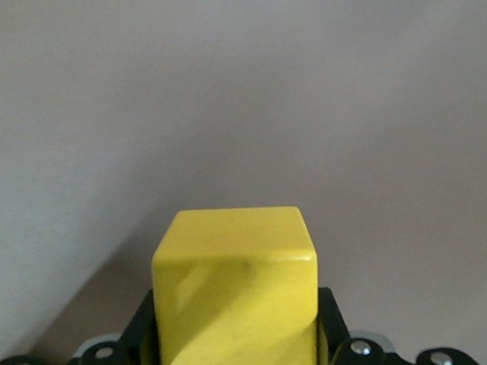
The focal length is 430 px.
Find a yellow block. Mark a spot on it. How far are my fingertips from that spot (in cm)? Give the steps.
Where the fingertips would meet: pixel (240, 307), depth ≈ 16.4 cm
Yellow block: pixel (235, 271), depth ≈ 13.7 cm
Ahead = object depth - fingertip depth = 13.7 - 16.4 = -2.7 cm
Right of the fingertips ≈ 0.0 cm
Down from the fingertips ≈ -2.1 cm
Distance = √(ahead² + right² + down²) = √((-2.7)² + 0.0² + (-2.1)²) = 3.4 cm
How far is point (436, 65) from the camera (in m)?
0.391
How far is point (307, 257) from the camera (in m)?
0.139
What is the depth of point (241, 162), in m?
0.402
